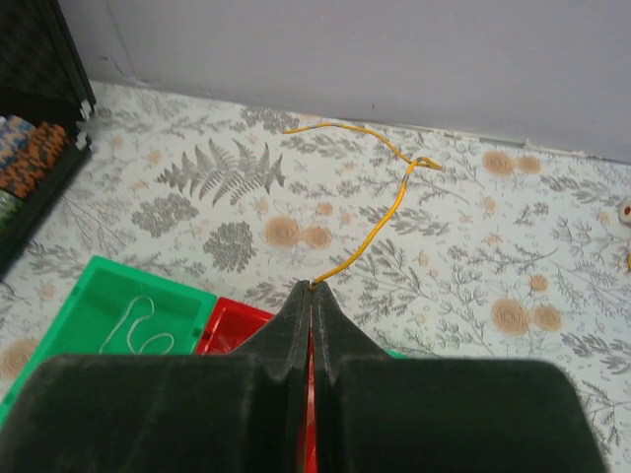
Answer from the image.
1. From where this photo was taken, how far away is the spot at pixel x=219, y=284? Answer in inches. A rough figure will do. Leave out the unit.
16
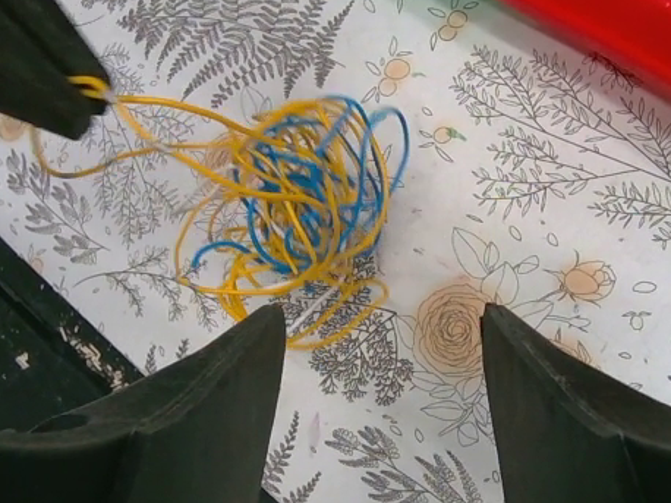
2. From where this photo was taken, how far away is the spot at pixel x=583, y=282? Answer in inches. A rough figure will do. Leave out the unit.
9
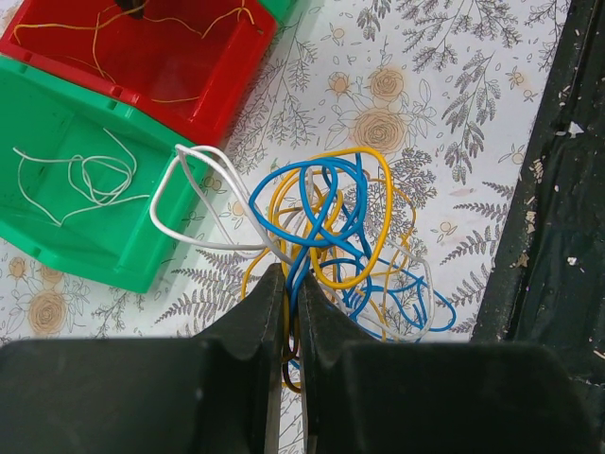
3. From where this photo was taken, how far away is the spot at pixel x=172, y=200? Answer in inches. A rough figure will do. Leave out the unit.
11
